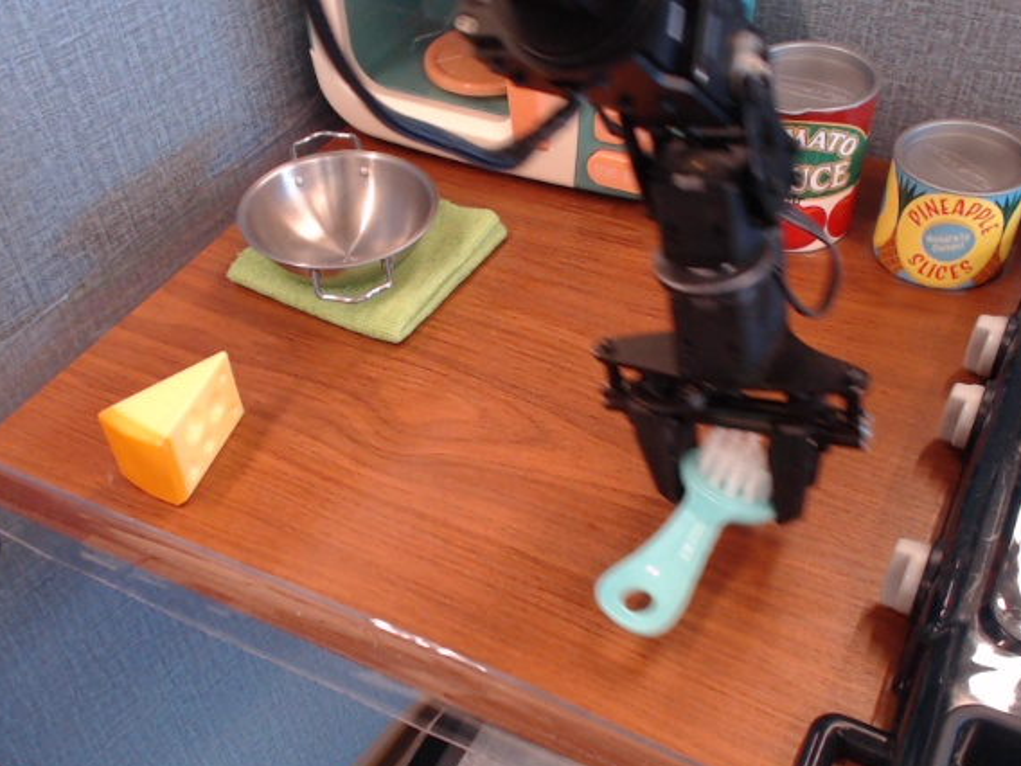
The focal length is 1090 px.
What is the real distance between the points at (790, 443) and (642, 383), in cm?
6.1
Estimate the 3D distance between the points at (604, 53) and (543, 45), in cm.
1.4
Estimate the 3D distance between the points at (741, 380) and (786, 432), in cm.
2.5
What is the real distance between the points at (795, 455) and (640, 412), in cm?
6.0
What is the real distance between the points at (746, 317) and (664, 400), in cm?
6.0
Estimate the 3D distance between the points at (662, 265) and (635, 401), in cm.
6.3
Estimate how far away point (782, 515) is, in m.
0.41
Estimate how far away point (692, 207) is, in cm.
34.5
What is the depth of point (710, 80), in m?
0.29
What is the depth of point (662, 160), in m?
0.36
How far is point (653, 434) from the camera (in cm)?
41.6
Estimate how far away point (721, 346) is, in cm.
37.6
